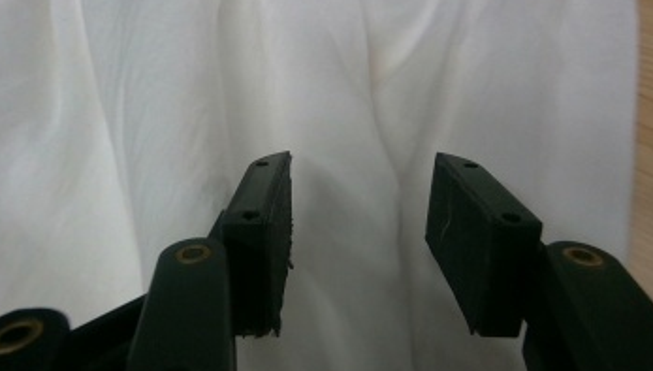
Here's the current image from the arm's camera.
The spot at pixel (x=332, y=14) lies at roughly six inches from the camera.
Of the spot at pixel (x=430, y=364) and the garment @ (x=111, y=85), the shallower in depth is the spot at pixel (x=430, y=364).
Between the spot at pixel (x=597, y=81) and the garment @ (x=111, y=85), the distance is seven inches.
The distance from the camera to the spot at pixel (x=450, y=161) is four inches.
